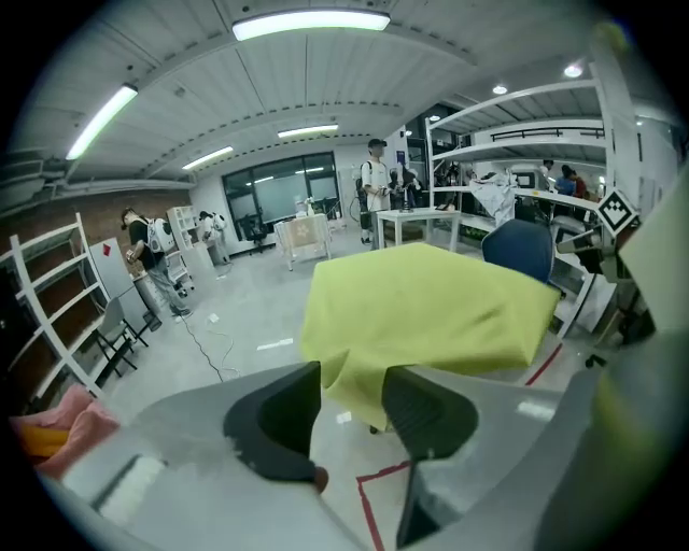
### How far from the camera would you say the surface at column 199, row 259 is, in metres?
Approx. 3.15 m

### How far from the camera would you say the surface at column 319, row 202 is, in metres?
Approx. 4.49 m

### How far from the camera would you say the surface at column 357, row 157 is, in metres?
Approx. 4.01 m

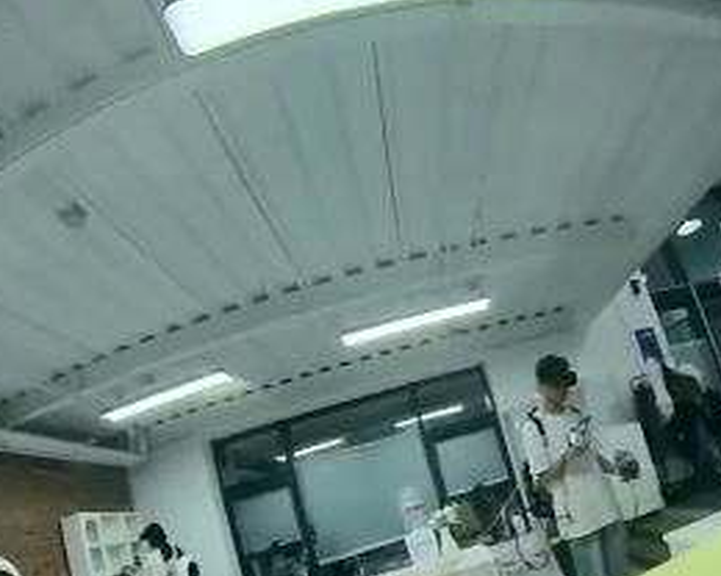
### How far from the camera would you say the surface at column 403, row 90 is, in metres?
Approx. 1.88 m

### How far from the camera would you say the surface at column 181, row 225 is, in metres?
Approx. 2.32 m

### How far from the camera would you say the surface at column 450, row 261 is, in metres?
Approx. 3.06 m

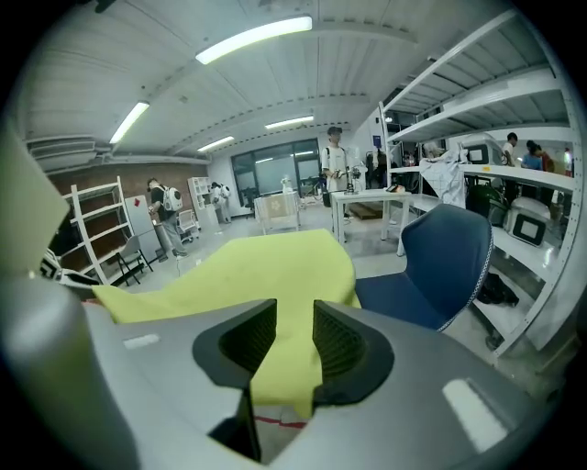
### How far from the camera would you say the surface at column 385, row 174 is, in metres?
Approx. 3.81 m

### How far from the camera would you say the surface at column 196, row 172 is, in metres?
Approx. 4.16 m

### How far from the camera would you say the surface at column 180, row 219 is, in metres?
Approx. 2.79 m

